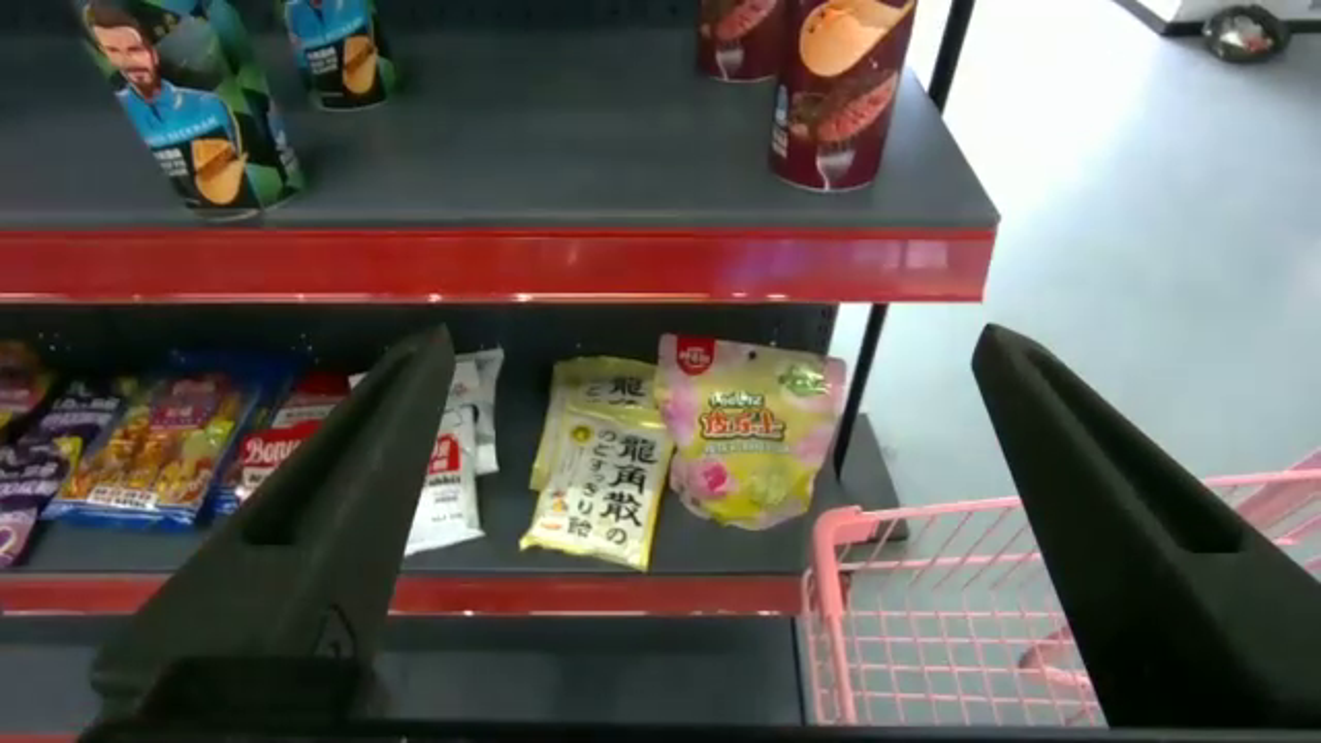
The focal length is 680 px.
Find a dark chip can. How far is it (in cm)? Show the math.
Position in the image: (172, 50)
Edge pixels: (132, 121), (257, 67)
Span in the image = sqrt((257 - 132)**2 + (121 - 67)**2) = 136 px
Real span ~ 6.5 cm
Distance = focal length * real span / span in the image = 680 * 6.5 / 136 = 32.5 cm
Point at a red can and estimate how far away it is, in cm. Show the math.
Position in the image: (851, 34)
Edge pixels: (781, 79), (895, 101)
Span in the image = sqrt((895 - 781)**2 + (101 - 79)**2) = 116 px
Real span ~ 6.1 cm
Distance = focal length * real span / span in the image = 680 * 6.1 / 116 = 35.8 cm
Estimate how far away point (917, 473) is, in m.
1.445
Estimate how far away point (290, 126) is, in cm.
46.2
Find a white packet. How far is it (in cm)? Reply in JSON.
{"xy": [488, 360], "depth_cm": 84.7}
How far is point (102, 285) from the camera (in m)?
0.389
